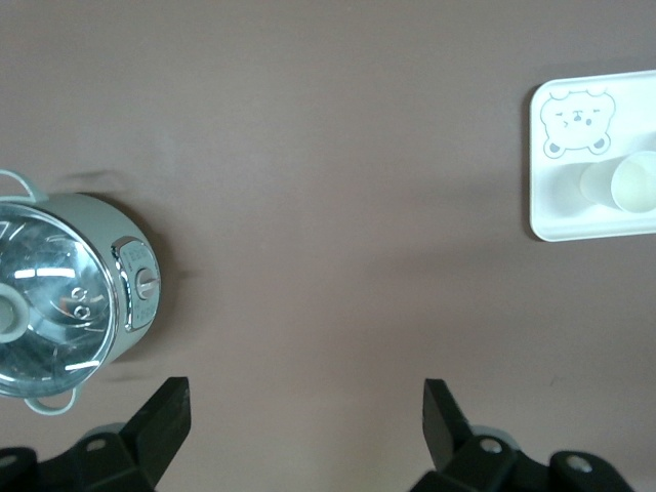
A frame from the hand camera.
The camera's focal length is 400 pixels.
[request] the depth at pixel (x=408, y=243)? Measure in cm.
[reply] Estimated at 58.3 cm.
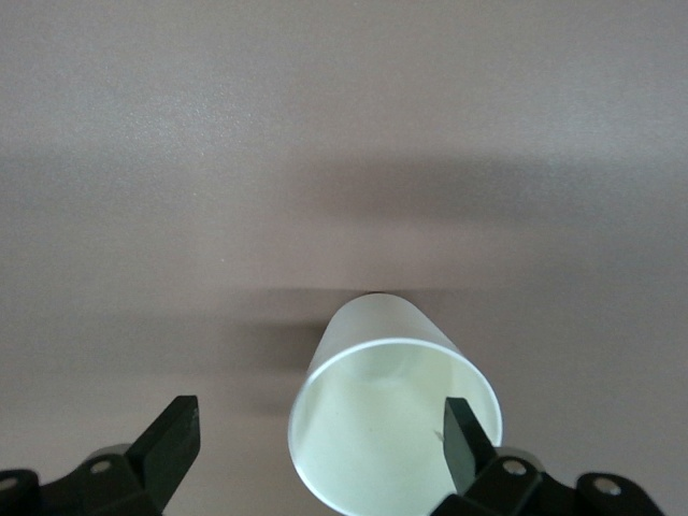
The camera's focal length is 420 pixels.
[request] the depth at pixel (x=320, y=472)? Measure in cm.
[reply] Estimated at 16.2 cm.
